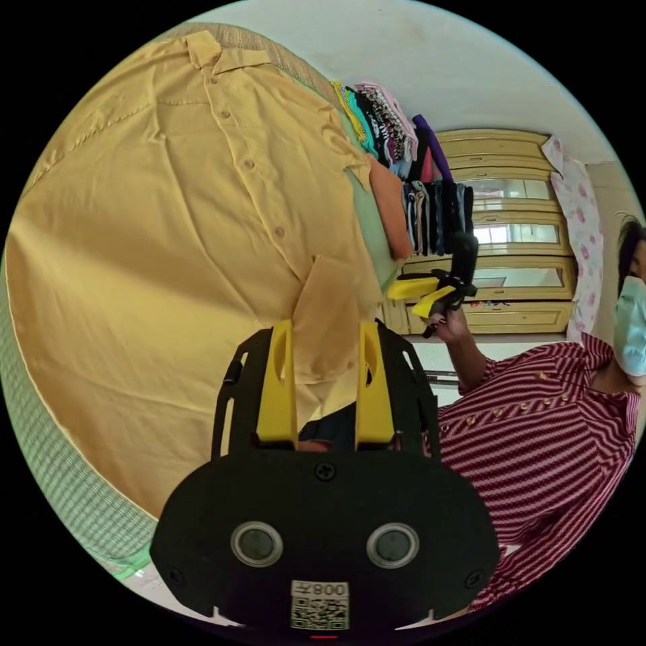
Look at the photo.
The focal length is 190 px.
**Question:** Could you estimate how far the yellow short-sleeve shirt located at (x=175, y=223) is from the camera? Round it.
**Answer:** 11 centimetres.

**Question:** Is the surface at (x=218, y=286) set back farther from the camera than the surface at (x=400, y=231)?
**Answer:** No.

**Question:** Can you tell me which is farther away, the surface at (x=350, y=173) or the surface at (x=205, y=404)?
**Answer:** The surface at (x=350, y=173).

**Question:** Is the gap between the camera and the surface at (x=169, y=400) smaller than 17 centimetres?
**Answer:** Yes.

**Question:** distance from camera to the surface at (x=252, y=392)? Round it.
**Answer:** 8 centimetres.

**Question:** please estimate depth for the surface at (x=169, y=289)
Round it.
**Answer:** 11 centimetres.

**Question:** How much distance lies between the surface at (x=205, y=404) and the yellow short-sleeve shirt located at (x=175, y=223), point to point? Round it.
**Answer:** 14 centimetres.

